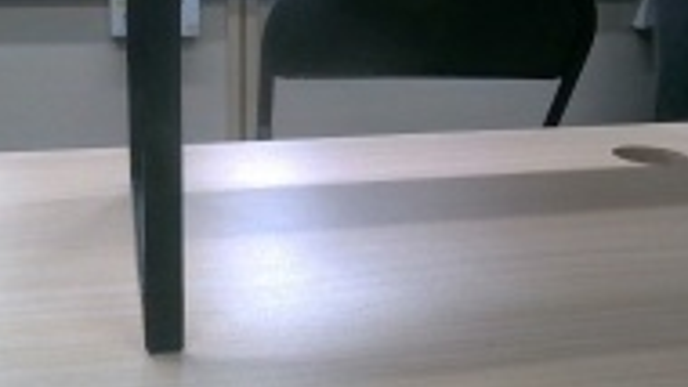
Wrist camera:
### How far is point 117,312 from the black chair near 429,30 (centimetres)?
Around 79.8 centimetres.

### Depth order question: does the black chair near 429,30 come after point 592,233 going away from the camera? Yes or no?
Yes.

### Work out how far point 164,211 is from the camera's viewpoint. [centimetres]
Around 21.5 centimetres.

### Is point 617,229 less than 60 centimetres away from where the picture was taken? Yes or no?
Yes.

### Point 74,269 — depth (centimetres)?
Around 32.3 centimetres.

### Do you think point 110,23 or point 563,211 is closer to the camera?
Point 563,211.

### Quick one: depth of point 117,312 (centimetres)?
Around 28.2 centimetres.

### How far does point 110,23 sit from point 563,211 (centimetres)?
Around 121.3 centimetres.

